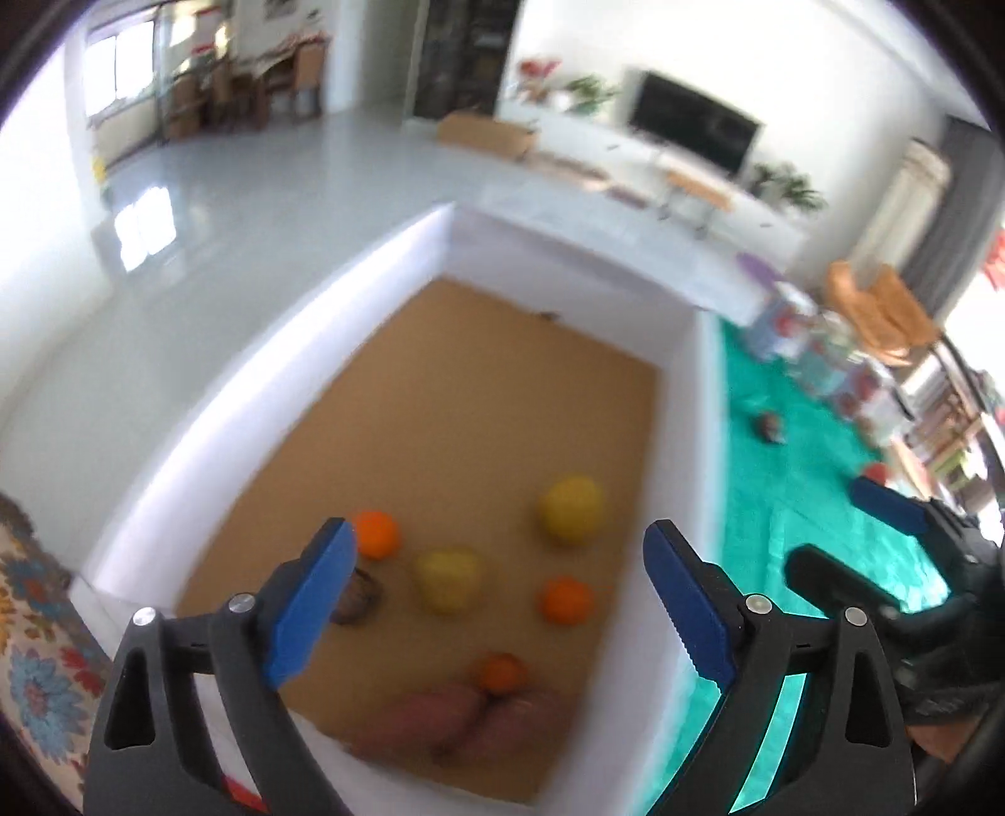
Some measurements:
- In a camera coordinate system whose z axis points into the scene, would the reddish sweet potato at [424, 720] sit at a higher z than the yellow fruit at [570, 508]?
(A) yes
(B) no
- (B)
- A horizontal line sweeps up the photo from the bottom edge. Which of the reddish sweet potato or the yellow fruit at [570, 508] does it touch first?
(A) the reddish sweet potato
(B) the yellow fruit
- (A)
